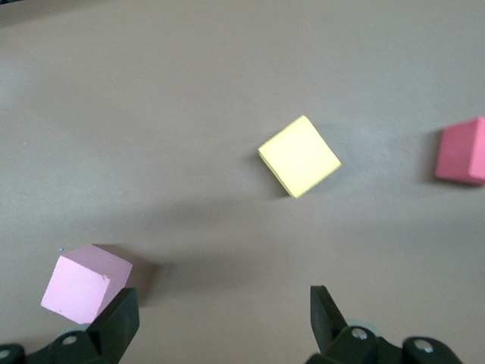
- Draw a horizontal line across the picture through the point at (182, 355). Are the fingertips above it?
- yes
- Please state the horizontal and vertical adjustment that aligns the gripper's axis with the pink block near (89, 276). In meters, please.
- left by 0.156 m, down by 0.059 m
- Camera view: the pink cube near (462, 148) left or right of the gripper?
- right
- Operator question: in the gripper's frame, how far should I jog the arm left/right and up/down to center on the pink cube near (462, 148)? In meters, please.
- right by 0.242 m, up by 0.080 m
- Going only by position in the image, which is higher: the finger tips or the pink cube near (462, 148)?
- the pink cube near (462, 148)
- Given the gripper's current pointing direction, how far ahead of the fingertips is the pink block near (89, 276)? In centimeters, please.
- around 14.9 cm
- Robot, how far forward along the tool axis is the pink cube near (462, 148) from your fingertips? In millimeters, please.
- around 149 mm
